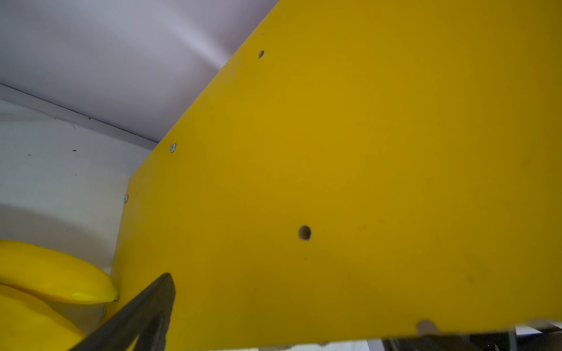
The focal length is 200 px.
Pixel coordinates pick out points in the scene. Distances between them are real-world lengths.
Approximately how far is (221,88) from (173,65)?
14.7cm

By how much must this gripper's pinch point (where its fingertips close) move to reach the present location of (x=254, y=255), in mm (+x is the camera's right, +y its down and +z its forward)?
(-12, -11, 7)

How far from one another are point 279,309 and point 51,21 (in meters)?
0.345

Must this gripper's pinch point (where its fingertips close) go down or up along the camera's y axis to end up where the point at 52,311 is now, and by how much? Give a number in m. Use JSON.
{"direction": "down", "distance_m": 0.051}

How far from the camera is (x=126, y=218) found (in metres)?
0.252

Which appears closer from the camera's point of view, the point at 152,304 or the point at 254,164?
the point at 152,304

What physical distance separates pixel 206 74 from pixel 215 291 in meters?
0.270

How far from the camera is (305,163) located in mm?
96

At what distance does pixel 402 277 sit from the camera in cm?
6.1

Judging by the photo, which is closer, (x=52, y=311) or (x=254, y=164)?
(x=254, y=164)

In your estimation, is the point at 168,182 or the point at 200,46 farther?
the point at 200,46

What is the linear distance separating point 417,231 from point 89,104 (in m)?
0.414

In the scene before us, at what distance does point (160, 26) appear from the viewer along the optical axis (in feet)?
0.764

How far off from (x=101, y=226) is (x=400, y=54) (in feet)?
1.102

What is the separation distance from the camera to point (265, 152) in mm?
117

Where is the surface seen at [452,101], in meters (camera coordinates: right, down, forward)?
(0.058, -0.022, 0.065)

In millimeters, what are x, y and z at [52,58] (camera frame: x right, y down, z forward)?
(-271, -130, 239)

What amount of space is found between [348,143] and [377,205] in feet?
0.088

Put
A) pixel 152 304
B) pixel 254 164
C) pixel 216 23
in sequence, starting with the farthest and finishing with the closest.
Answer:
pixel 216 23
pixel 254 164
pixel 152 304

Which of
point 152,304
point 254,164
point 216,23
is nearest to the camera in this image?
point 152,304

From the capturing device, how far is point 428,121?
68mm

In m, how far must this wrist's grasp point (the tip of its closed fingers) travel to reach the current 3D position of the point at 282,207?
0.035

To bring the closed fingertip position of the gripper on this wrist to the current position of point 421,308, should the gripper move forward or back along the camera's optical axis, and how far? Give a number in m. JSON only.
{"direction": "back", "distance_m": 0.039}

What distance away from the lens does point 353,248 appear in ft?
0.238

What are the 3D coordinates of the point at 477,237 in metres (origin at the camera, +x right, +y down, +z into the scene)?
(0.054, 0.016, 0.053)

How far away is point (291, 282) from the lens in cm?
8.5

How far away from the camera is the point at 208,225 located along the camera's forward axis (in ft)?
0.440
